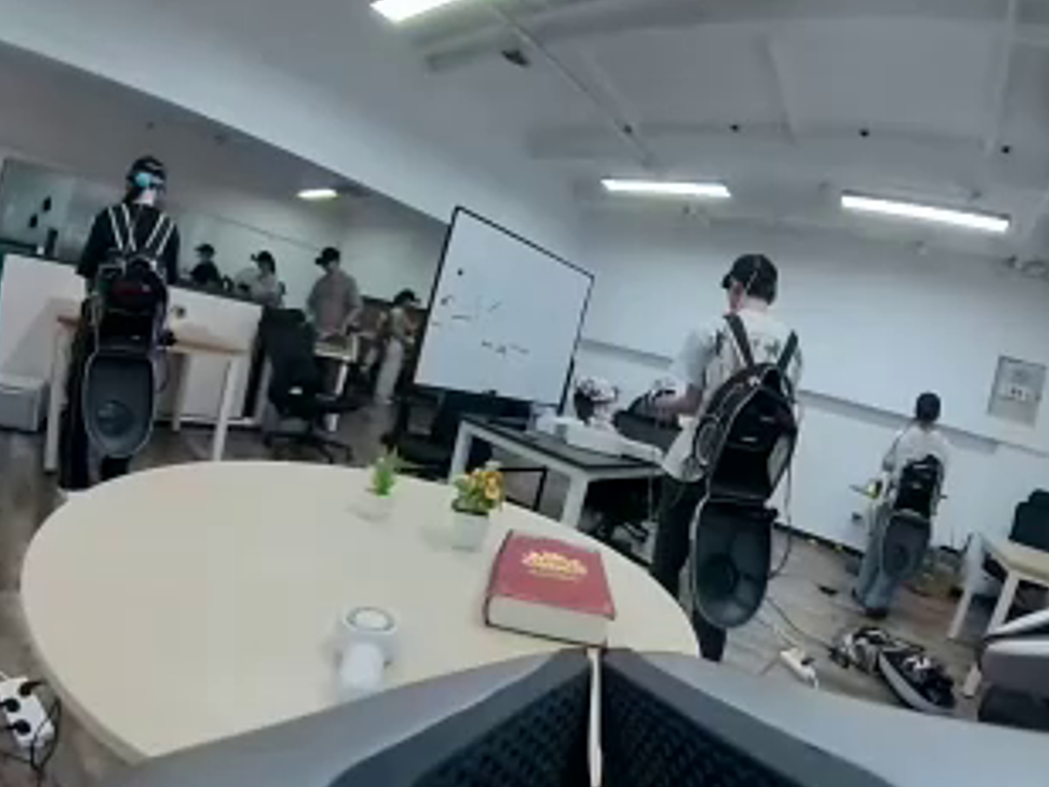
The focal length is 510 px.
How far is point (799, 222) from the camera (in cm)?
467.0
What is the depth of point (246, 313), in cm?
330.2
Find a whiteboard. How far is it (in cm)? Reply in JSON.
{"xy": [507, 310], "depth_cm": 281.3}
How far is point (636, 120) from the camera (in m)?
4.419
